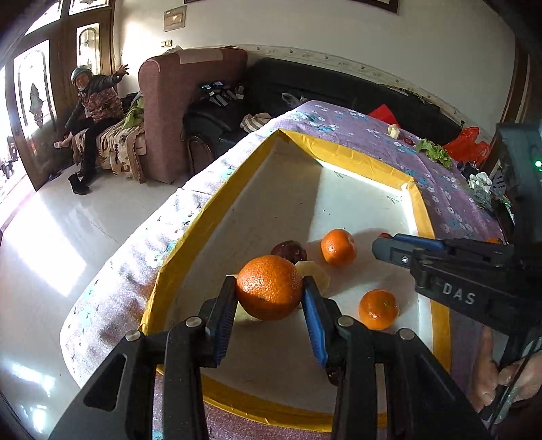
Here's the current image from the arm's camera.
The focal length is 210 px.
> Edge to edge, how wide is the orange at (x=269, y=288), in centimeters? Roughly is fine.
3
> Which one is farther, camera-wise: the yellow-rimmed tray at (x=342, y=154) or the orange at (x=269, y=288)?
yellow-rimmed tray
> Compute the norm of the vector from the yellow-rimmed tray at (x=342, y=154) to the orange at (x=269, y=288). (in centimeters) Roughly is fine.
26
